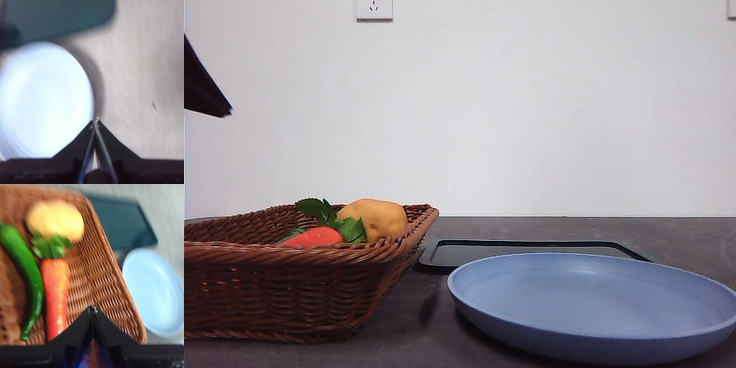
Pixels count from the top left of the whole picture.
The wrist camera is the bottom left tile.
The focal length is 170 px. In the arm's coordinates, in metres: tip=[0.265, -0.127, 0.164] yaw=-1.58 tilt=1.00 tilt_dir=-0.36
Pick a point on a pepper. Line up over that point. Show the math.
Pepper: pixel (25, 272)
Going straight down, the gripper lands at: (41, 345)
Error right in the picture ≈ -0.046 m
Error up in the picture ≈ 0.085 m
Picture right, in the arm's axes = (cos(yaw), sin(yaw)) = (cos(-1.58), sin(-1.58)) = (-0.009, -1.000)
Picture up, in the arm's axes = (-sin(yaw), cos(yaw)) = (1.000, -0.009)
Move = error right × picture right + error up × picture up = -0.046 × (-0.009, -1.000) + 0.085 × (1.000, -0.009) = (0.085, 0.045) m
New position = tip + move = (0.265, -0.127) + (0.085, 0.045) = (0.350, -0.082) m
Distance to move = √(0.085² + 0.045²) = 0.096 m
Lined up before moving (within 0.02 m)? 0.096 ≥ 0.02, so no
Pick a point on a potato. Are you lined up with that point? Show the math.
Potato: pixel (56, 219)
Going straight down, the gripper lands at: (41, 345)
Error right in the picture ≈ -0.024 m (measured parallel to the ground, though from here the point appears right of the landing spot)
Error up in the picture ≈ 0.165 m
Picture right, in the arm's axes = (cos(yaw), sin(yaw)) = (cos(-1.58), sin(-1.58)) = (-0.009, -1.000)
Picture up, in the arm's axes = (-sin(yaw), cos(yaw)) = (1.000, -0.009)
Move = error right × picture right + error up × picture up = -0.024 × (-0.009, -1.000) + 0.165 × (1.000, -0.009) = (0.165, 0.023) m
New position = tip + move = (0.265, -0.127) + (0.165, 0.023) = (0.430, -0.104) m
Distance to move = √(0.165² + 0.023²) = 0.167 m
Lined up (within 0.02 m)? 0.167 ≥ 0.02, so no
